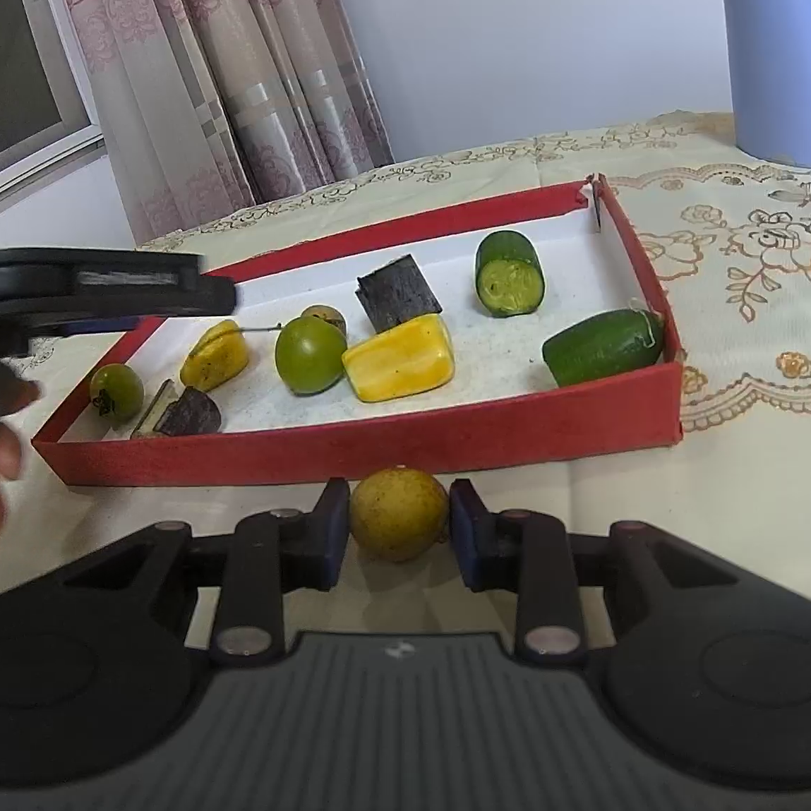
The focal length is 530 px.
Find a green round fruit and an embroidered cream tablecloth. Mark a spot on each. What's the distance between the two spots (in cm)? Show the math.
Green round fruit: at (310, 353), depth ≈ 24.3 cm
Embroidered cream tablecloth: at (802, 309), depth ≈ 19.3 cm
Difference in the image plane ≈ 23.2 cm
Depth difference = 24.3 - 19.3 = 5.0 cm
Total distance = sqrt(difference in the image plane^2 + depth difference^2) = sqrt(23.2^2 + 5.0^2) = 23.7 cm
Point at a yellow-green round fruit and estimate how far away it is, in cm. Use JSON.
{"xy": [399, 514], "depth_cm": 13.1}
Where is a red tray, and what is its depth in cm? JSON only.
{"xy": [385, 445], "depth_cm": 17.7}
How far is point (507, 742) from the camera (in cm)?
4.1
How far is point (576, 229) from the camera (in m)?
0.305
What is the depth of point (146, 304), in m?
0.165
